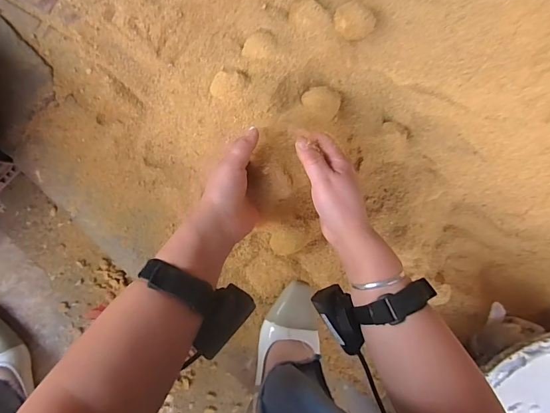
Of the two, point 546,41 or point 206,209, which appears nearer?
point 206,209

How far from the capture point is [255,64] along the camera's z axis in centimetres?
48.6

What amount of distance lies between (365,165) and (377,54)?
164 mm

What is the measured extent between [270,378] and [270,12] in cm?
47.5

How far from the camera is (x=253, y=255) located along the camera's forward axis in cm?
55.3

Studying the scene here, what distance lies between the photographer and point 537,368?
671 mm

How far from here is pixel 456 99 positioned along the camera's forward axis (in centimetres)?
55.5

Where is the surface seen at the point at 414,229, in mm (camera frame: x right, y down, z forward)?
(202, 31, 564)

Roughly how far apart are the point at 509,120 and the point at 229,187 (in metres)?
0.466

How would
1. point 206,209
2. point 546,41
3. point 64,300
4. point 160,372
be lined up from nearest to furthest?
point 160,372, point 206,209, point 546,41, point 64,300

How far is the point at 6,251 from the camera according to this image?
0.592 meters

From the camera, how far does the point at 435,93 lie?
55.7cm

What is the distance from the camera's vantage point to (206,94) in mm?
499

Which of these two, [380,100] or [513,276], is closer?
[380,100]

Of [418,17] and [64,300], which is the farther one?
[64,300]

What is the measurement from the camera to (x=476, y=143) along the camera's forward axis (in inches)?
23.43

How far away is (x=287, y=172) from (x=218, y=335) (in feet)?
0.609

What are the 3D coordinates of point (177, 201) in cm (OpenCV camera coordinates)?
(-13.8, -0.8, 51.3)

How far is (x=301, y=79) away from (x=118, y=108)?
0.258 metres

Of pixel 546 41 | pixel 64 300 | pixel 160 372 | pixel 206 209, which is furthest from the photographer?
pixel 64 300

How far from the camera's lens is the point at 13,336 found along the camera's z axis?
1.884 feet

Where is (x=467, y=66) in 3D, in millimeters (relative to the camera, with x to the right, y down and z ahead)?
(273, -201, 536)

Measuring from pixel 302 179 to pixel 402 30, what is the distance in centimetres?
28.8
